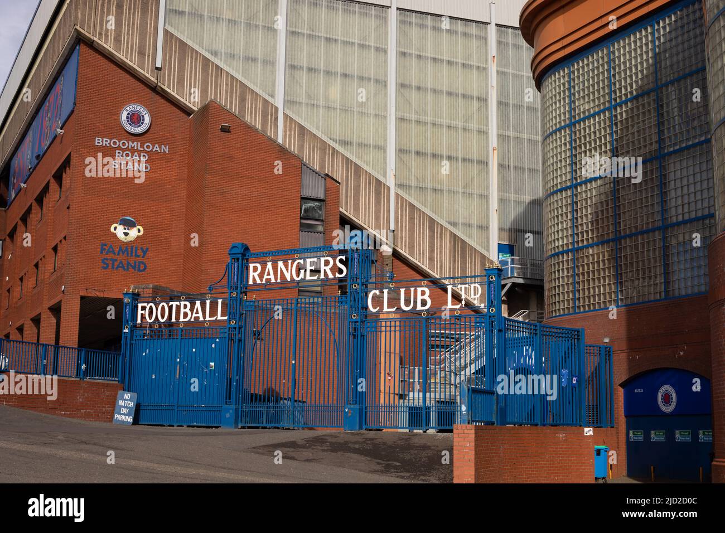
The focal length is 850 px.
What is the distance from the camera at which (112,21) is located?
3556 cm

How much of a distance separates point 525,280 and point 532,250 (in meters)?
3.29

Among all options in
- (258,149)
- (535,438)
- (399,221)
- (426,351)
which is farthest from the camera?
(399,221)

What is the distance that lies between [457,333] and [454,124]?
27.2 m

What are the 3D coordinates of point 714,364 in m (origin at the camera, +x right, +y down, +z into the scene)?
(7.41, 2.06, 18.00)

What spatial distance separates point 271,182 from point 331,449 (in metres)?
19.4

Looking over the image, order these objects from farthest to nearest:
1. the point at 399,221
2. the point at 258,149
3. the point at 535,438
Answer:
the point at 399,221 → the point at 258,149 → the point at 535,438

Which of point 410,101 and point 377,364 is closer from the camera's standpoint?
point 377,364

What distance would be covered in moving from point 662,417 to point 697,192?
6440 millimetres

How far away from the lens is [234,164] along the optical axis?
113ft

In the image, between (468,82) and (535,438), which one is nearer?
(535,438)

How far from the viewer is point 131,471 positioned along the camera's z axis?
13.2m

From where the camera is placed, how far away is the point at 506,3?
48.2 m

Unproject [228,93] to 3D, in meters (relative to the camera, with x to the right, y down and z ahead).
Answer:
(-5.88, -7.56, 37.44)

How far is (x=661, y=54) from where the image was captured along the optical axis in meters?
25.4

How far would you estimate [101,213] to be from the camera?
111ft

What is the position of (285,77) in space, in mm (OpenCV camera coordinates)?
(-3906, -9546, 43219)

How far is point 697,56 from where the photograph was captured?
24.1 meters

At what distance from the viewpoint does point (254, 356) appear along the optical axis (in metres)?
24.0

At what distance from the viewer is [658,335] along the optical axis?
80.3ft

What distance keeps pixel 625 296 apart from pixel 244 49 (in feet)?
81.3

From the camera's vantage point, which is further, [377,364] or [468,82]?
[468,82]

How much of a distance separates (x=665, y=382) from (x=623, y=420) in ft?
6.31
